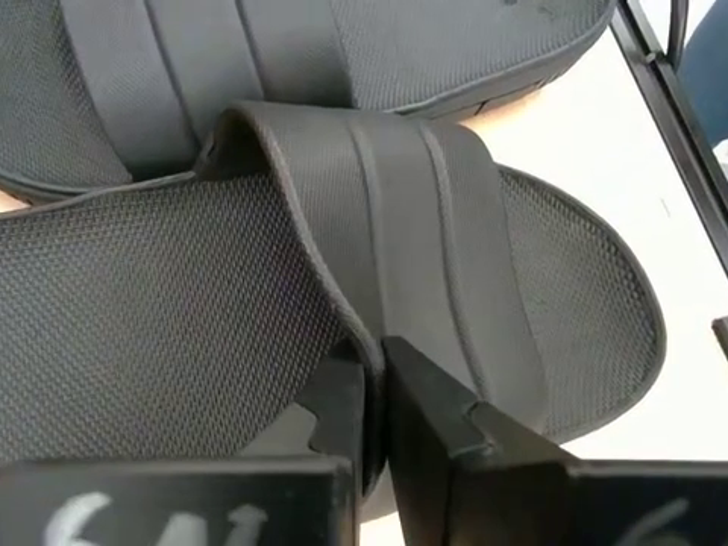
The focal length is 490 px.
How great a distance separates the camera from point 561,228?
16.8 centimetres

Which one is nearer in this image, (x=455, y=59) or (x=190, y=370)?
(x=190, y=370)

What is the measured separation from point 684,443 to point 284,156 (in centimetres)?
18.2

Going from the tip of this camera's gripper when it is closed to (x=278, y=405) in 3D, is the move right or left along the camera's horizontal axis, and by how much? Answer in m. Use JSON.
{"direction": "left", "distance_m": 0.027}

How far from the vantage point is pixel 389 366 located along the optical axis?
9.1 centimetres

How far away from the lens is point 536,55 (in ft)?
0.589

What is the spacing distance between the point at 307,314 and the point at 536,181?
0.300 feet

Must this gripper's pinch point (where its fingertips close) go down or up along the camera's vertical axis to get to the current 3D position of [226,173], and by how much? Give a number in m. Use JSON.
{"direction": "up", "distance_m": 0.050}

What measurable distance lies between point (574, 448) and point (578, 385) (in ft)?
0.114

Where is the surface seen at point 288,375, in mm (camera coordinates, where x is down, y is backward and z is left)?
(29, -139, 22)

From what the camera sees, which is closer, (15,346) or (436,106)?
(15,346)

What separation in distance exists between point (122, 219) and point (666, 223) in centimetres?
20.8

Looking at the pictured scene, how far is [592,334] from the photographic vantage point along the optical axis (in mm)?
161

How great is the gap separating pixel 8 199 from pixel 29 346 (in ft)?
0.203

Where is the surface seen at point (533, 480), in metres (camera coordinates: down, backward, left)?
(0.017, -0.041, -0.014)

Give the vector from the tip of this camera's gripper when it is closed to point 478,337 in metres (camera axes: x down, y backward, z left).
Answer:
(-0.003, -0.021, -0.027)

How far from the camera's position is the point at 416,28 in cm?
17.3

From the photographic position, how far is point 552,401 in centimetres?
15.6

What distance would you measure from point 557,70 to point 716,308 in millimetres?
115

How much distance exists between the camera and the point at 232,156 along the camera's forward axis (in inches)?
5.50

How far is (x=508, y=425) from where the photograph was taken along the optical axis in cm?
6.7

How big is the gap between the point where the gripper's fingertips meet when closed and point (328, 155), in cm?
4.8

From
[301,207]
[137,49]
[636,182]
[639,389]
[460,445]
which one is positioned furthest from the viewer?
[636,182]

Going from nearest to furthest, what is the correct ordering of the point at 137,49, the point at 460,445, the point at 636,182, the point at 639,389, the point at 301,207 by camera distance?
the point at 460,445 → the point at 301,207 → the point at 137,49 → the point at 639,389 → the point at 636,182

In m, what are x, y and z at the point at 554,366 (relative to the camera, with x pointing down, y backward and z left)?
(0.029, -0.158, -0.059)

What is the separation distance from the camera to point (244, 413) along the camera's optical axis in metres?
0.135

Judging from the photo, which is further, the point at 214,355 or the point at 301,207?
the point at 214,355
